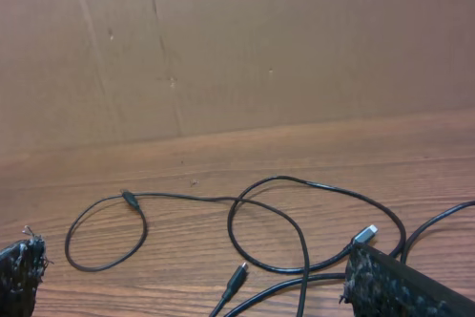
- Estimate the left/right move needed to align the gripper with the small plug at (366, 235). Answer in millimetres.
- Roughly 168 mm right for the small plug at (366, 235).
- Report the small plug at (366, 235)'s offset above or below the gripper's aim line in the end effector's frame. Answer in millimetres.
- The gripper's vertical error to the small plug at (366, 235), expressed in its own frame, is 140 mm down.
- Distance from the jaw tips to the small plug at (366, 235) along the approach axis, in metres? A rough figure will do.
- 0.17 m more.
